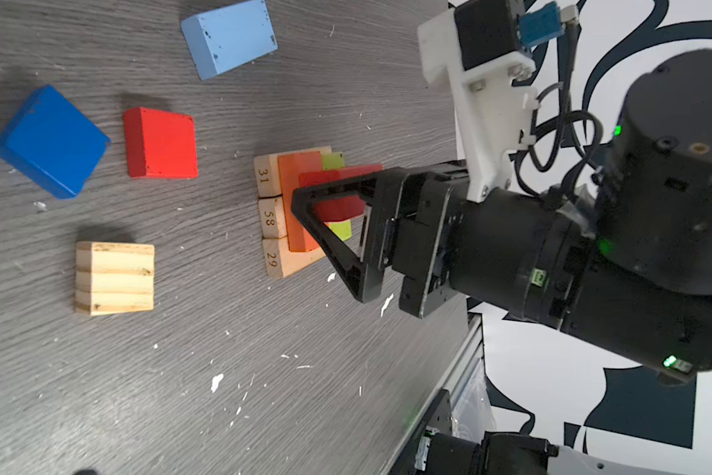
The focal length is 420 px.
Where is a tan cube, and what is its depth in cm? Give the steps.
Location: (114, 267)
Edges: (113, 313), (115, 243)
Size in the image = √((115 - 113)² + (313 - 243)²) = 70 px
True size ≈ 2.9 cm
Distance from the camera = focal length × true size / size in the image = 420 × 2.9 / 70 = 17.4 cm
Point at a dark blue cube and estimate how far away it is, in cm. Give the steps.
Location: (51, 141)
Edges: (29, 177), (79, 111)
Size in the image = √((79 - 29)² + (177 - 111)²) = 83 px
True size ≈ 3.1 cm
Distance from the camera = focal length × true size / size in the image = 420 × 3.1 / 83 = 15.7 cm
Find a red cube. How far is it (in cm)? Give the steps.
Location: (160, 133)
Edges: (126, 143), (195, 143)
Size in the image = 195 - 126 = 69 px
True size ≈ 3.2 cm
Distance from the camera = focal length × true size / size in the image = 420 × 3.2 / 69 = 19.5 cm
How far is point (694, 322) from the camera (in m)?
0.162
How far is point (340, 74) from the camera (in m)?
0.359
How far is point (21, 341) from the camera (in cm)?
16.6
